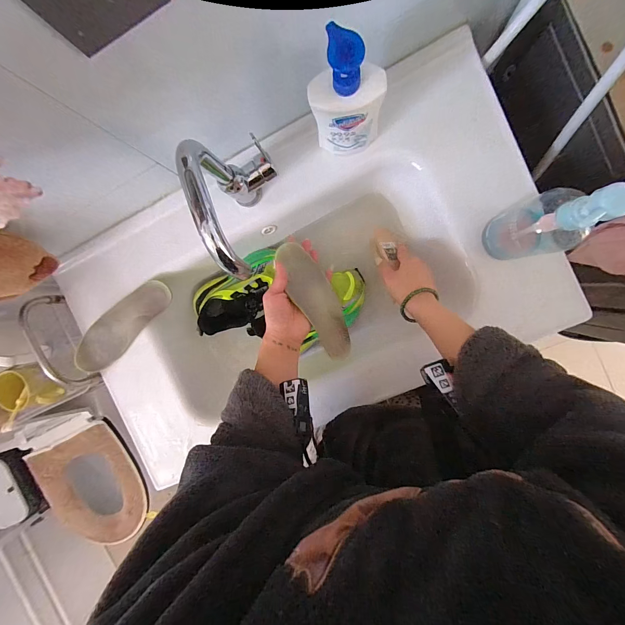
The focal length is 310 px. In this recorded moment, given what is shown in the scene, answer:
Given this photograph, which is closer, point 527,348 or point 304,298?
point 527,348

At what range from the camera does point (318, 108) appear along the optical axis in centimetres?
37.9

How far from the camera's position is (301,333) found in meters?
0.464

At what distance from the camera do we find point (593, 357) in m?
1.146

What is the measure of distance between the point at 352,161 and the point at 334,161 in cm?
3.0

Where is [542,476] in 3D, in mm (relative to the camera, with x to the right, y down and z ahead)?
(174, 124, 237)

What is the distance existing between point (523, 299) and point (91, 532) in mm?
1439

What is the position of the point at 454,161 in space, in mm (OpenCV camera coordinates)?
(216, -229, 477)

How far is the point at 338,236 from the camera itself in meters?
0.599

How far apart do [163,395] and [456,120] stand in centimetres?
66.8

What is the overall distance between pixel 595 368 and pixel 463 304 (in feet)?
3.382

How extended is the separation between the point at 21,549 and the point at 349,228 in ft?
5.628

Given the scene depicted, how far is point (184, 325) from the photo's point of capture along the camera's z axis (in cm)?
59.3

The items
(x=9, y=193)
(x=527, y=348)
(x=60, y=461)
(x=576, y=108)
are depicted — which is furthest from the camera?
(x=60, y=461)

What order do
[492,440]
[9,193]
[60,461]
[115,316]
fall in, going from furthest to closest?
[60,461] → [115,316] → [492,440] → [9,193]

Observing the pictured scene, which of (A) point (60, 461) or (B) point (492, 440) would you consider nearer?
(B) point (492, 440)

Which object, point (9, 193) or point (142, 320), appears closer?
point (9, 193)

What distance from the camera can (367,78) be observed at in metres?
0.354

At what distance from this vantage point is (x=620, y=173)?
1.364 ft

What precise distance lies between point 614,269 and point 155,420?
2.558ft

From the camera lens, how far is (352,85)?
345 millimetres

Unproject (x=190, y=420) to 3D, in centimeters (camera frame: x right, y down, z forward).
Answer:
(-22.6, 19.9, 57.8)

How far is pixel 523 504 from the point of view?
203mm
